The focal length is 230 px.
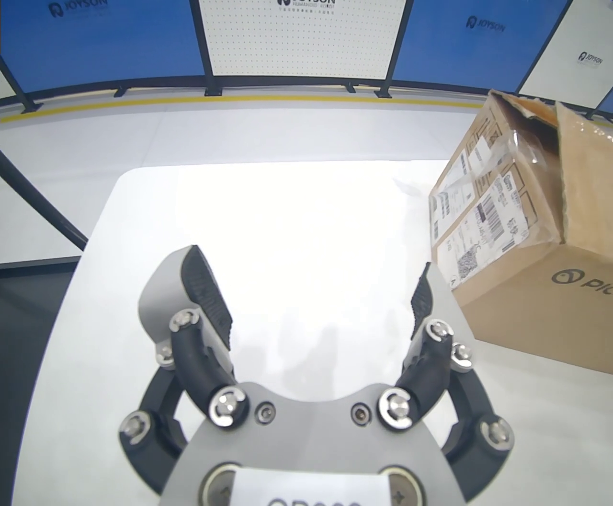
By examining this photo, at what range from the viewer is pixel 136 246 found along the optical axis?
28.5 cm

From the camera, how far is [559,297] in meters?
0.166

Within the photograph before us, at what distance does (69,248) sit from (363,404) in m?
1.344

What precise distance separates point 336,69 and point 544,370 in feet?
7.893

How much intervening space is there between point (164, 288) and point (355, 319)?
0.693 ft

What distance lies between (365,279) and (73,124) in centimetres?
227.6

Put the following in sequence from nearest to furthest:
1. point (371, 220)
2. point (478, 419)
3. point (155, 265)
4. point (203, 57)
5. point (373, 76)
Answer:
point (478, 419) → point (155, 265) → point (371, 220) → point (203, 57) → point (373, 76)

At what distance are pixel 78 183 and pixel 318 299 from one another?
1.577m

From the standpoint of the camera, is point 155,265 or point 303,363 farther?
point 155,265

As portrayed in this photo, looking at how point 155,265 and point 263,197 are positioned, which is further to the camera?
point 263,197

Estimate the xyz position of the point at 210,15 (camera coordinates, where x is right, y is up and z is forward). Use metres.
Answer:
(-0.714, 1.656, 1.463)

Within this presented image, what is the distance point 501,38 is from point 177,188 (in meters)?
3.036

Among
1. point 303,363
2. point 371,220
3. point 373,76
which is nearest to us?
point 303,363

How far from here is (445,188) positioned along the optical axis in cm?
32.0

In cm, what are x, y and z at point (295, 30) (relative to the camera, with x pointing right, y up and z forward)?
(-12.8, 168.5, 163.8)

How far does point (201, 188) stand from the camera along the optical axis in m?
0.347

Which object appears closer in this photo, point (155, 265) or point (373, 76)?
point (155, 265)

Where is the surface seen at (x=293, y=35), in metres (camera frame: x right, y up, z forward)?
(-0.143, 1.667, 1.661)

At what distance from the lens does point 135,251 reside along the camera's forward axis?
281 millimetres

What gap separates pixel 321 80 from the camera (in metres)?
1.967

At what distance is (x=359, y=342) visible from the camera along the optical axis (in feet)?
0.797

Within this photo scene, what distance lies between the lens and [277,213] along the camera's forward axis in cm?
33.3

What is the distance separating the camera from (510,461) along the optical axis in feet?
0.611
